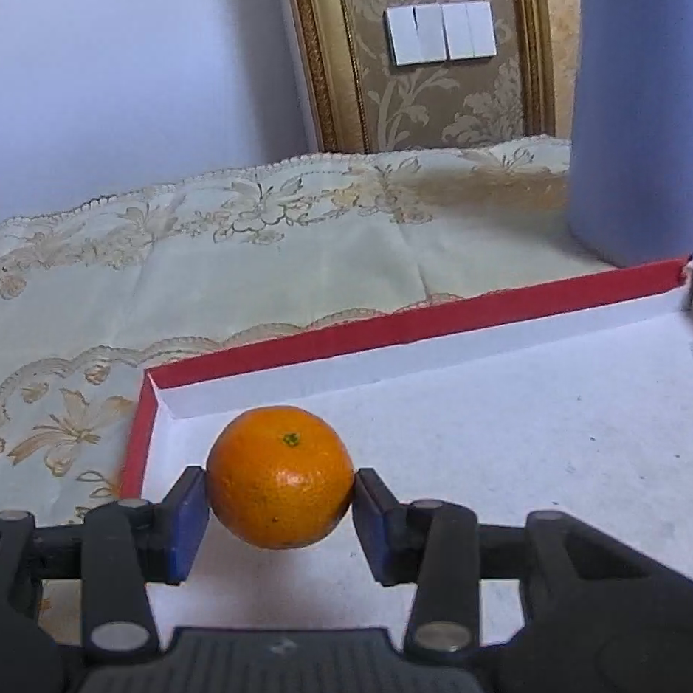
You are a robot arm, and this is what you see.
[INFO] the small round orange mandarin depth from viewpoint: 135 mm
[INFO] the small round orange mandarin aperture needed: 38 mm
